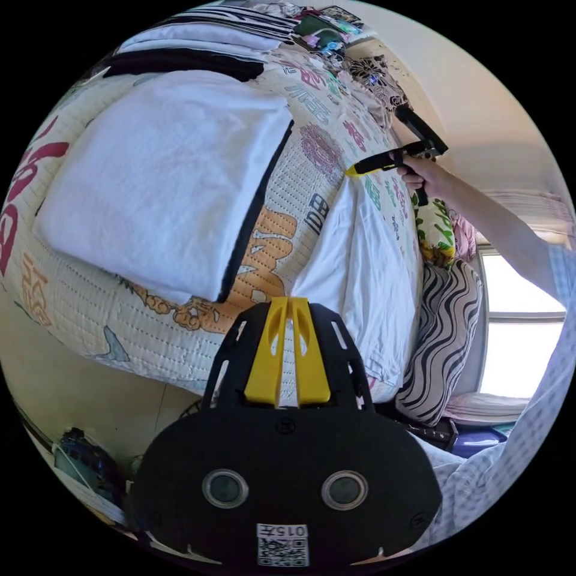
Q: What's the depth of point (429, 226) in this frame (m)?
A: Somewhere near 0.96m.
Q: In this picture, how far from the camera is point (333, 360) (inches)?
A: Looks like 3in.
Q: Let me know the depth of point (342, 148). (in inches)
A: Close to 14in.
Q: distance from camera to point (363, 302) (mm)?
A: Around 353mm.
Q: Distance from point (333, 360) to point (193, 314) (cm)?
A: 14cm
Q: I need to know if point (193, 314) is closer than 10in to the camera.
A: yep
